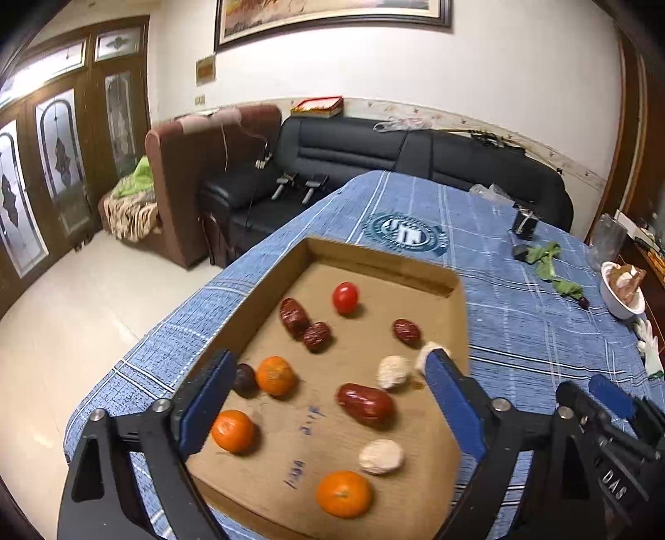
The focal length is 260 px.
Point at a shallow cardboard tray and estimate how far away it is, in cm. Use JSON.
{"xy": [374, 260], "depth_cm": 30.8}
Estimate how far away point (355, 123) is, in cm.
127.2
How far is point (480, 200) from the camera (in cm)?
58.5
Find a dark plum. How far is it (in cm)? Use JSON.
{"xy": [245, 378], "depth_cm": 18.8}
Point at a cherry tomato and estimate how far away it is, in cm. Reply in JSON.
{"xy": [345, 297], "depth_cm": 25.6}
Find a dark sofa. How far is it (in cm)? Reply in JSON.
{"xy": [374, 150], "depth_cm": 125.0}
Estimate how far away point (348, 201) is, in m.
0.49
